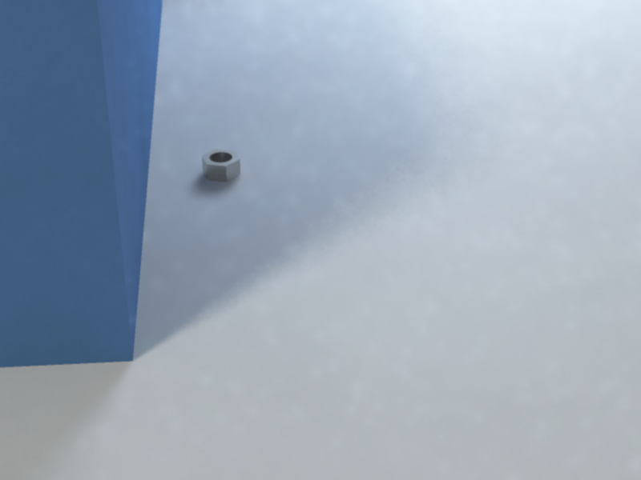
Operator: I want to know how far the nut located at 221,165 is from point 23,472. Report lengths in cm. Spell it out.
Robot: sixteen centimetres
Operator: which one is more distant the nut located at 221,165 or point 23,472
Robot: the nut located at 221,165
Operator: Which of point 483,302 and point 64,98 is the camera farther from?
Robot: point 483,302
Operator: So how far away from us is point 111,360 in this picture in cm? Spell it out.
Robot: thirty-six centimetres
Operator: Please determine how far apart point 261,411 and point 111,360 are. Report lengths in cm. Spell it out.
Robot: five centimetres
Operator: Give me the range from the camera to point 106,157. Report lengths in cm. Spell it out.
Robot: thirty-two centimetres
